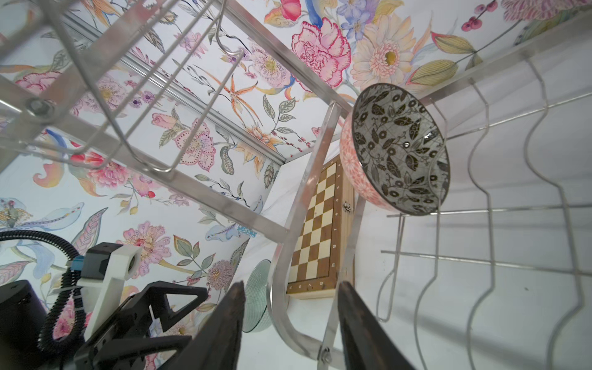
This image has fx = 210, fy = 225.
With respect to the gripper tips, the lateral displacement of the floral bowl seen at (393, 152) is 4.8 in to the right.
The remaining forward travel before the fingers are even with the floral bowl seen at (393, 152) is 6.2 in.
